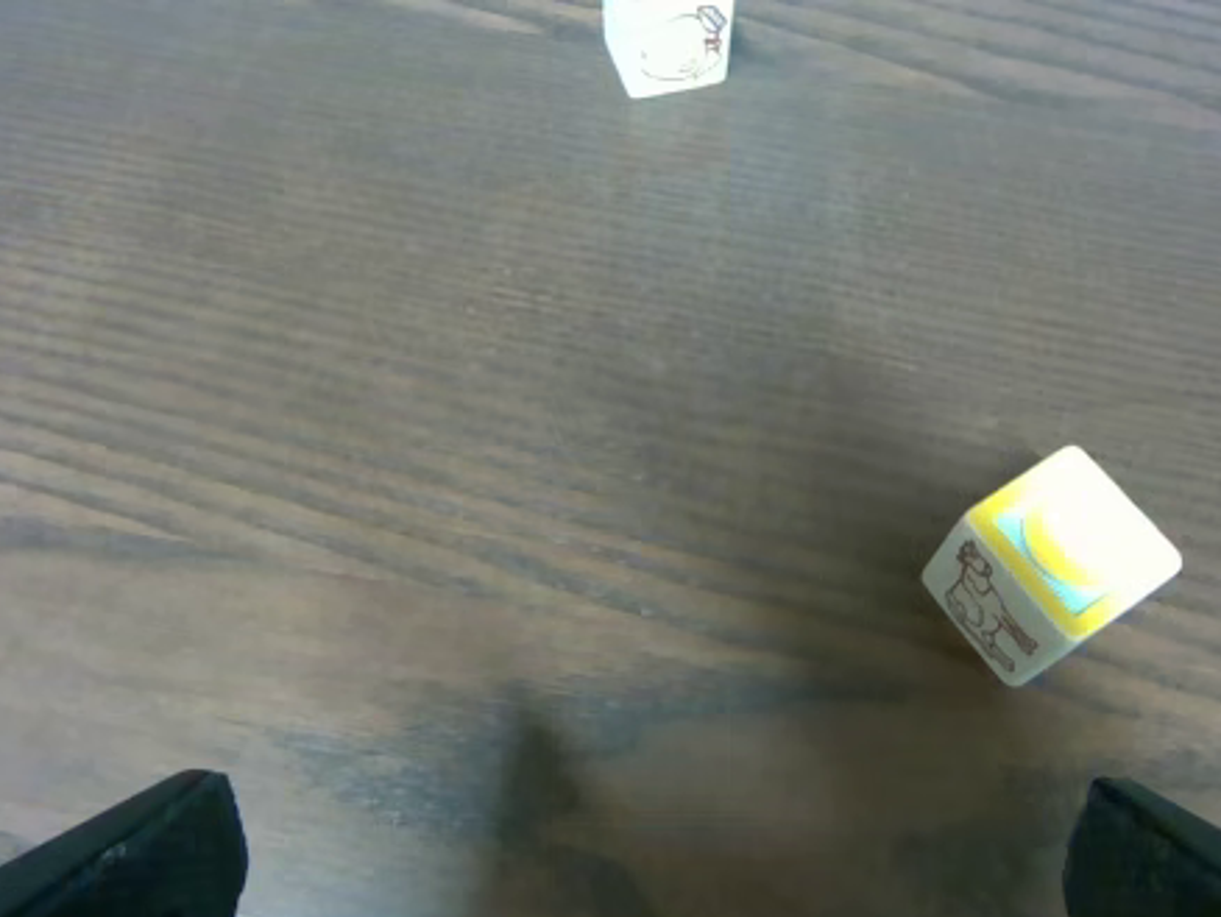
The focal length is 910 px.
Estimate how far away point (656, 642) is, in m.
0.19
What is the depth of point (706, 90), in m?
0.26
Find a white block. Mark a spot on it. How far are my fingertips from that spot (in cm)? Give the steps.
Where the fingertips would meet: at (638, 823), depth: about 9.5 cm
White block: at (1052, 558), depth: about 16.2 cm
Ahead = object depth - fingertip depth = 16.2 - 9.5 = 6.7 cm
Right of the fingertips: about 7.4 cm
Down from the fingertips: about -2.4 cm
Distance = sqrt(ahead^2 + right^2 + down^2) = sqrt(6.7^2 + 7.4^2 + (-2.4)^2) = 10.3 cm
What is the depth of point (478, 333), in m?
0.22
